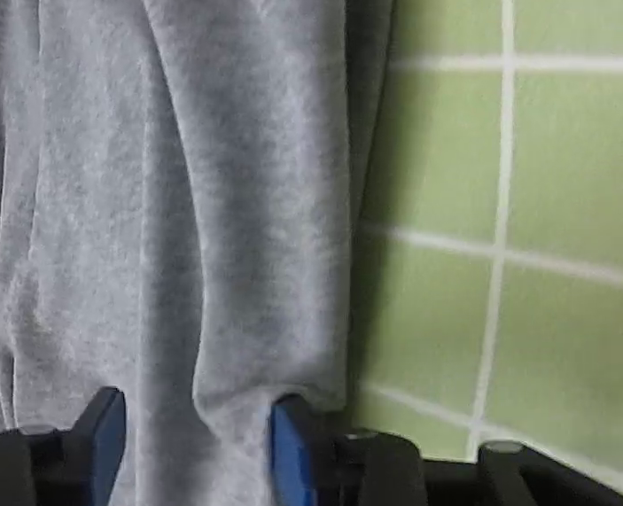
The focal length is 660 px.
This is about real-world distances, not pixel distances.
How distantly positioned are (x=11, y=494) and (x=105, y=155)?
0.503ft

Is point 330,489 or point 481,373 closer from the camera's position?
point 330,489

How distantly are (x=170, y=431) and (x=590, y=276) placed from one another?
11.1cm

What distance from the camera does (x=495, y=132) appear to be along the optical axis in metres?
0.125

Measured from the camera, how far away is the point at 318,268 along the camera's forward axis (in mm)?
143

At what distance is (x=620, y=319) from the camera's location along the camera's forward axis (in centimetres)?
11.1

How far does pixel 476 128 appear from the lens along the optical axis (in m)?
0.128

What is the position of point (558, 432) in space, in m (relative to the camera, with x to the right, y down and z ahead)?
(0.050, 0.035, 0.122)

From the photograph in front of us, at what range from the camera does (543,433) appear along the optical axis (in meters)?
0.125

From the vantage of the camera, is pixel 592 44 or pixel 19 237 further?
pixel 19 237

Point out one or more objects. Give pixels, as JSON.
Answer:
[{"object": "sweatpants", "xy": [152, 88]}]

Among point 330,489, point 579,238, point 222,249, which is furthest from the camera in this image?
point 222,249

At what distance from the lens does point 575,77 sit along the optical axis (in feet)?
0.364

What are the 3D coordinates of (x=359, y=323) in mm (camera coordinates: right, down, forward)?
(12, 17, 157)

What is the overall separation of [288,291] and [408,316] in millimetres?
28

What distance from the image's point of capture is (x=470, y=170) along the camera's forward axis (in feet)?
0.428

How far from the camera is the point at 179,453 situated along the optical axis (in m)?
0.166

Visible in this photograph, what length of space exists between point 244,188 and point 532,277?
0.217ft
